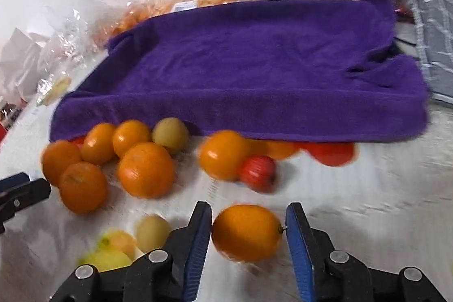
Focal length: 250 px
When the small red apple located at (258, 174) and the purple towel located at (252, 72) are compared by distance to the camera, the closer is the small red apple.
The real width of the small red apple located at (258, 174) is roughly 0.021 meters.
